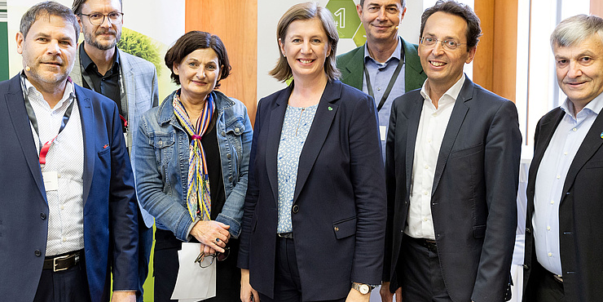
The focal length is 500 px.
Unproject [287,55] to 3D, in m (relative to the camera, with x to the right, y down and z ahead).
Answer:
(-0.06, -0.40, 2.10)

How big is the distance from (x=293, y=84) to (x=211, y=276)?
0.93 meters

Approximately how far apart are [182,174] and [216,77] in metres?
0.49

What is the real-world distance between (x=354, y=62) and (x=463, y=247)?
147cm

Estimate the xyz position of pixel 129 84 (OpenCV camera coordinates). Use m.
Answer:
(-1.02, -0.39, 3.00)

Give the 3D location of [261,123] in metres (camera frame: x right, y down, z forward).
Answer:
(-0.17, -0.12, 2.16)

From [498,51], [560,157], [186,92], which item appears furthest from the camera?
[498,51]

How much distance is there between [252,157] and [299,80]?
399mm

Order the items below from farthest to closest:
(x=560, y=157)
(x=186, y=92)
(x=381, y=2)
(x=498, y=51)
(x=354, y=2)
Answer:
(x=498, y=51) > (x=354, y=2) > (x=381, y=2) > (x=186, y=92) > (x=560, y=157)

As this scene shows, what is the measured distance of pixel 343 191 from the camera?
195 centimetres

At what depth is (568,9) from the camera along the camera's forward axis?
15.1 ft

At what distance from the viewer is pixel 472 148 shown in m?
1.86

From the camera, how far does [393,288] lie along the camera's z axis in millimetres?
2108

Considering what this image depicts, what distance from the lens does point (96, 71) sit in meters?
2.93

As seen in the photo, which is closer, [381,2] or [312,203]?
[312,203]

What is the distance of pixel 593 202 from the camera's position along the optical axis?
1.68m

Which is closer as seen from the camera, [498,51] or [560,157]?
[560,157]

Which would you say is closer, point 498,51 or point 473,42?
point 473,42

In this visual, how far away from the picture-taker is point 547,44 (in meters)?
4.71

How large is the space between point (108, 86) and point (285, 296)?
1692mm

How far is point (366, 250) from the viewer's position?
6.29 feet

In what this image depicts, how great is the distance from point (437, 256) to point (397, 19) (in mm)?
1488

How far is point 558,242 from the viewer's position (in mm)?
1788
